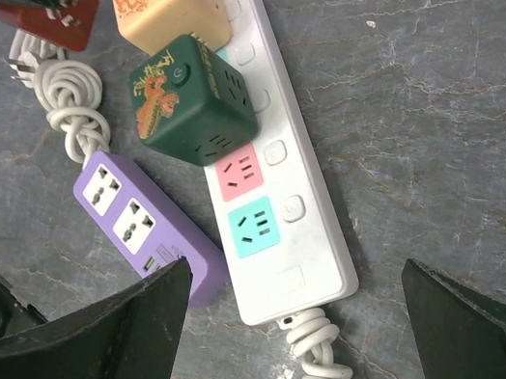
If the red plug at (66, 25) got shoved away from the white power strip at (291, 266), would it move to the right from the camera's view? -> No.
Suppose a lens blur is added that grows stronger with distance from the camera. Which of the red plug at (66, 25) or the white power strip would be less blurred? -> The white power strip.
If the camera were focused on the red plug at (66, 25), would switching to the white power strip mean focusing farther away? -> No.
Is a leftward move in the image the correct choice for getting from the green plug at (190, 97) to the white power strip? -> No.
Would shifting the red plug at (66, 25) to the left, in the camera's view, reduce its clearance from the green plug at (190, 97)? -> No.
